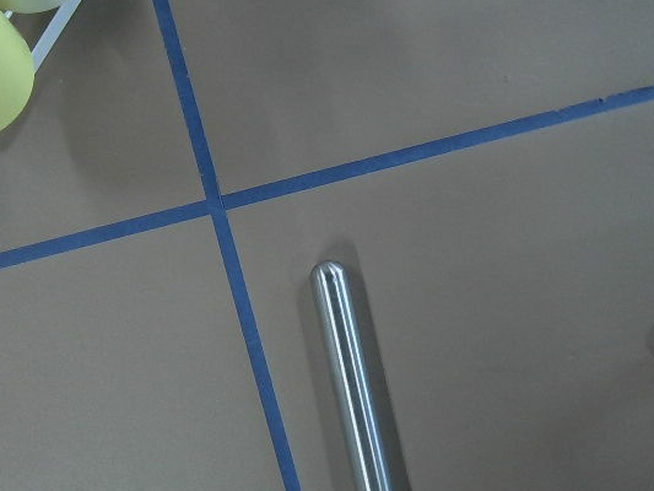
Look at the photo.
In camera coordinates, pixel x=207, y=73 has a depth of 363 millimeters.
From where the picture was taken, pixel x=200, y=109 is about 363 millimeters away.
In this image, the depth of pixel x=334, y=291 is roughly 356 millimeters.
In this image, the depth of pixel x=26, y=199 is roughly 359 millimeters.
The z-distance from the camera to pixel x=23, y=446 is 366 millimeters.
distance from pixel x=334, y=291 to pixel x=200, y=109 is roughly 143 millimeters
